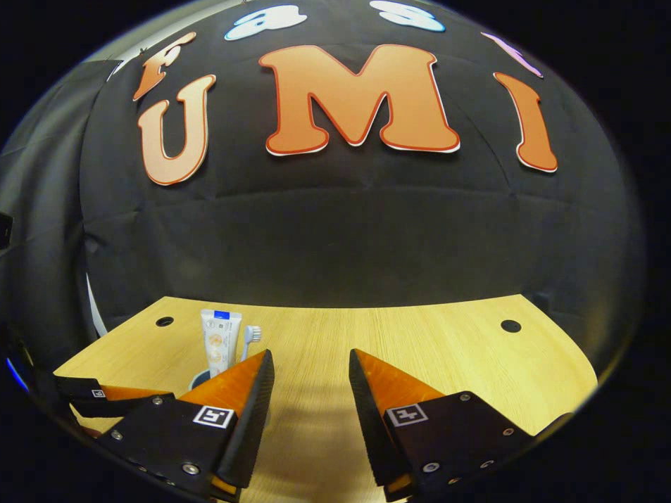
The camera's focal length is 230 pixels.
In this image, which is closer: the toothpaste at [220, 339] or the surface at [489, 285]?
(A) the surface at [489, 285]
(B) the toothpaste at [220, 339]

(B) the toothpaste at [220, 339]

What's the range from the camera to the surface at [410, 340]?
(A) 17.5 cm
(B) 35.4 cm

(B) 35.4 cm

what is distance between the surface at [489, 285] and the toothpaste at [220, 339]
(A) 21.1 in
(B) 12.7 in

(A) 21.1 in

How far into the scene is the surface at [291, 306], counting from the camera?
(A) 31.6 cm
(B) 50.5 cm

(B) 50.5 cm

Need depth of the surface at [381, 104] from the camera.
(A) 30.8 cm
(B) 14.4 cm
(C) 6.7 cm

(A) 30.8 cm

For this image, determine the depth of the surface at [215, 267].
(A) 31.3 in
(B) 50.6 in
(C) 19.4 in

(C) 19.4 in

